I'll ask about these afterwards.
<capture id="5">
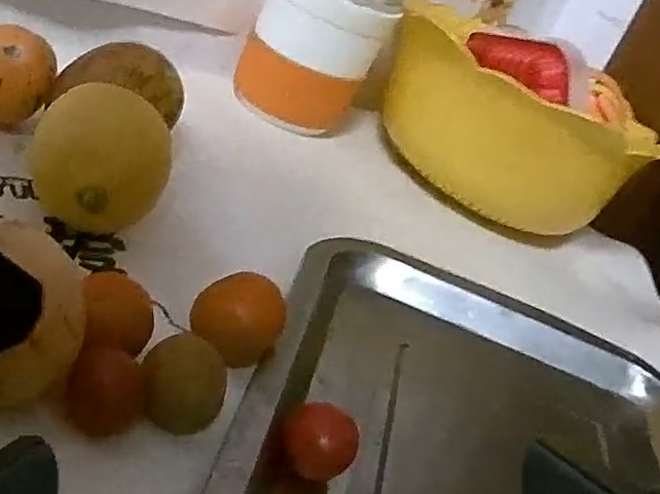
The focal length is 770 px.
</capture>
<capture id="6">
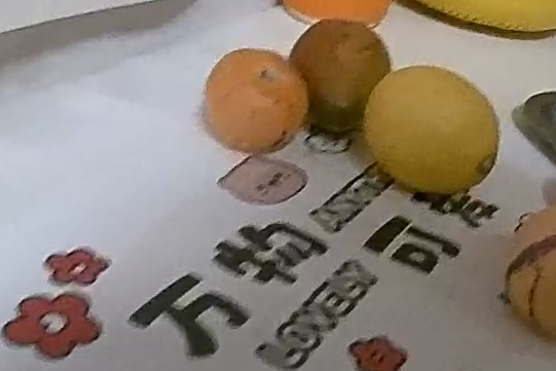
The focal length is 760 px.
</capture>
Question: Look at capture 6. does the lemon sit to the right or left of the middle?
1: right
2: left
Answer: 1

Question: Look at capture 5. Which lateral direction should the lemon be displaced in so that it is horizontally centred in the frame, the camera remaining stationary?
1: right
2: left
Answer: 1

